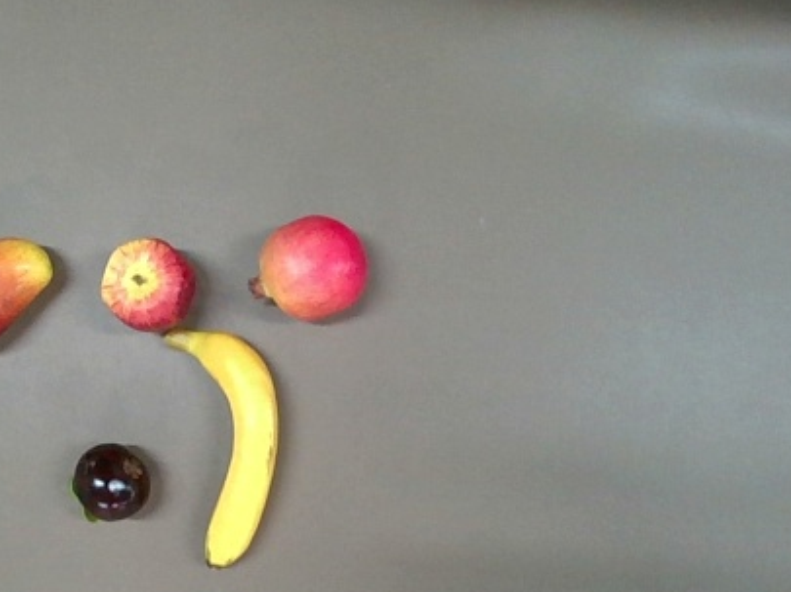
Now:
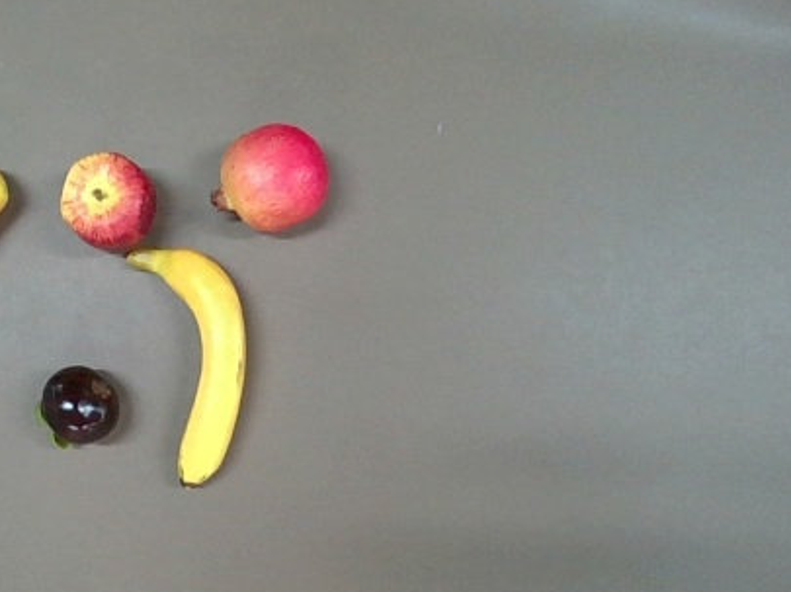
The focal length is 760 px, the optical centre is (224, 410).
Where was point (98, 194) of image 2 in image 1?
[138, 279]
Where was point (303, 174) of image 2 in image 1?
[341, 268]
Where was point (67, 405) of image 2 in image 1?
[98, 483]
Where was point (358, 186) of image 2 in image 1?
[397, 276]
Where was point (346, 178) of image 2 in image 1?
[385, 268]
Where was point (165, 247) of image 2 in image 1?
[202, 329]
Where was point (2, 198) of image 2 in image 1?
[46, 276]
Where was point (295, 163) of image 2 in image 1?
[334, 256]
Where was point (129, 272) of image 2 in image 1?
[166, 351]
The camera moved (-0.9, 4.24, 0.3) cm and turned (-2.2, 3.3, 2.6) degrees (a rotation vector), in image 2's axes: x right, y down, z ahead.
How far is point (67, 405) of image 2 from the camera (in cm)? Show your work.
In image 1: (98, 483)
Lens distortion: small
Without the rotation = (98, 483) rotated by (2.2, -3.3, -2.6) degrees = (56, 461)
Parallax in y = 461 - 405 = 56 px
Pixels from centre = 461 - 410 = 51 px
Depth = (focal length * move down - pixels from centre * move ahead) / parallax = (760 * 4.24 - 51 * 0.3) / 56 = (3222.4 - 15.3) / 56 = 3207.1 / 56 = 57.3 cm
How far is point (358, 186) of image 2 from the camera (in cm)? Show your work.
In image 1: (397, 276)
Lens distortion: small
Without the rotation = (397, 276) rotated by (2.2, -3.3, -2.6) degrees = (346, 241)
Parallax in y = 241 - 186 = 55 px
Pixels from centre = 241 - 410 = -169 px
Depth = (focal length * move down - pixels from centre * move ahead) / parallax = (760 * 4.24 - (-169) * 0.3) / 55 = (3222.4 - (-50.7)) / 55 = 3273.1 / 55 = 59.5 cm
